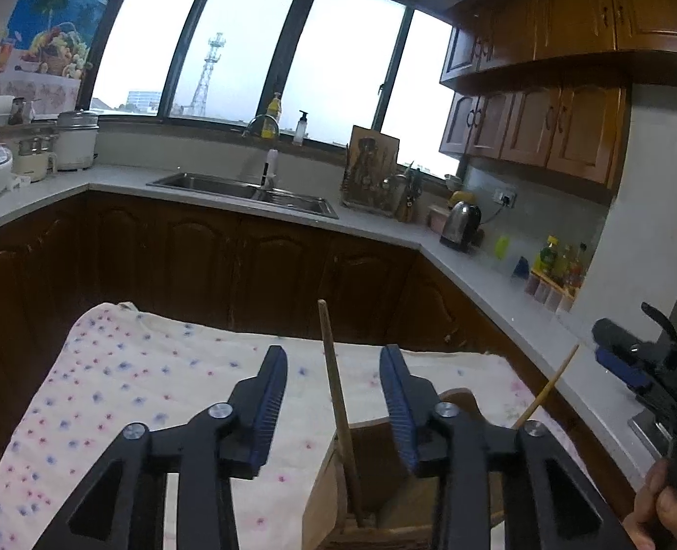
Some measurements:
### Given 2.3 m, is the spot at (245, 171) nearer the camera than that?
yes

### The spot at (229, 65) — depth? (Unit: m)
1.40

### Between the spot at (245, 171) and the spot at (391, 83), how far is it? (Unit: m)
1.05

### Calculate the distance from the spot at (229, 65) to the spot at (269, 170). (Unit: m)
0.80

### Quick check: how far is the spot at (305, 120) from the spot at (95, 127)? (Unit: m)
1.17

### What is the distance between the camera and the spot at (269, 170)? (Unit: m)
1.40

